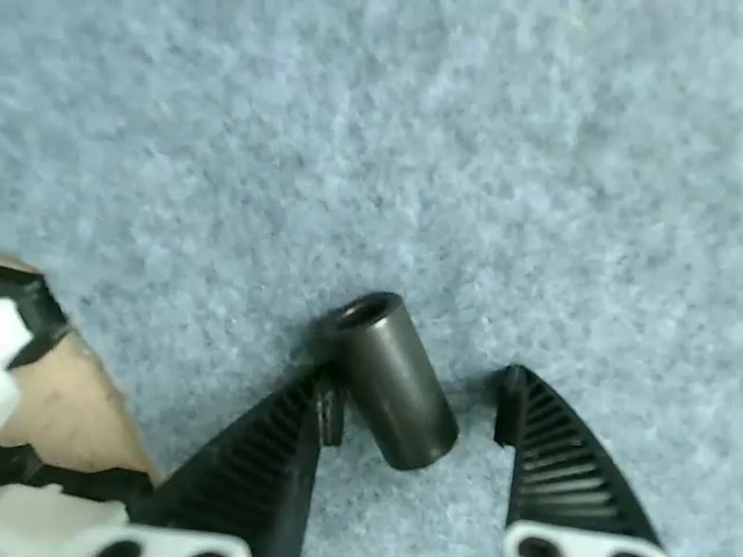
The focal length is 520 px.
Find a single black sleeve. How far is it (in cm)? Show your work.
Pixel: (388, 377)
Opposite edges: (354, 301), (429, 465)
Span in pixels = √((429 - 354)² + (465 - 301)²) = 180 px
Actual span ≈ 3.7 cm
Depth = focal length · actual span / span in pixels = 520 · 3.7 / 180 = 10.7 cm
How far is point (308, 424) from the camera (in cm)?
10.2
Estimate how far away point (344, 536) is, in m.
0.133
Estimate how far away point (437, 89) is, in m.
0.098
